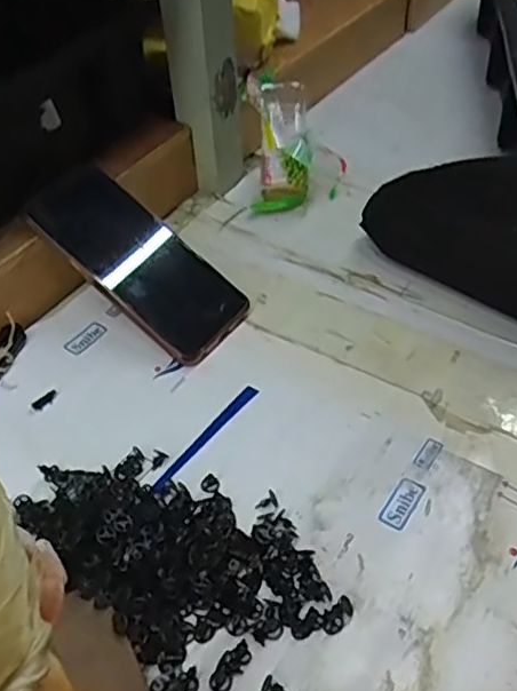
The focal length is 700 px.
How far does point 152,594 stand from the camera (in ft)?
1.15

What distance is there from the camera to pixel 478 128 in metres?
0.70

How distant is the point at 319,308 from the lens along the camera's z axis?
20.80 inches

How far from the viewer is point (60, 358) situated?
0.50 metres

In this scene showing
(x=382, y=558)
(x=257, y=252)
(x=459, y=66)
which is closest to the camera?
(x=382, y=558)

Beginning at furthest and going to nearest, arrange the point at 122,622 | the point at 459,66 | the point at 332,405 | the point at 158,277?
the point at 459,66
the point at 158,277
the point at 332,405
the point at 122,622

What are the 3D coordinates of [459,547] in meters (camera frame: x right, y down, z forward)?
(0.109, 0.109, 0.379)

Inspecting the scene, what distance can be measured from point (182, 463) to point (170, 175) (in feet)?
1.00

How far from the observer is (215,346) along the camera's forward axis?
0.50 metres

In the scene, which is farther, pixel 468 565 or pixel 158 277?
pixel 158 277

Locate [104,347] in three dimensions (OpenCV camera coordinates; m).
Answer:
(-0.113, 0.001, 0.511)

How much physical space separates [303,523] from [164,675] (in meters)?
0.11

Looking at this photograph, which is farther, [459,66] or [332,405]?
[459,66]

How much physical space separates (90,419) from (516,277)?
302 millimetres

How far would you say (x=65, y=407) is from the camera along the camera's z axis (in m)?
0.47

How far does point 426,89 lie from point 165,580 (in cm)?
60.0

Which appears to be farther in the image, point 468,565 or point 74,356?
point 74,356

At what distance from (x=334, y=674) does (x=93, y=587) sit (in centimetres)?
12.9

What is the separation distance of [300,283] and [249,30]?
264 millimetres

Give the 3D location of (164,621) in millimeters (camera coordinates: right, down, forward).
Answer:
(-47, 138, 347)

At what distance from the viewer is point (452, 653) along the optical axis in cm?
34.2

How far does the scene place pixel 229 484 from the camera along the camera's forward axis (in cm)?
41.2

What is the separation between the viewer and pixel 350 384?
1.551ft
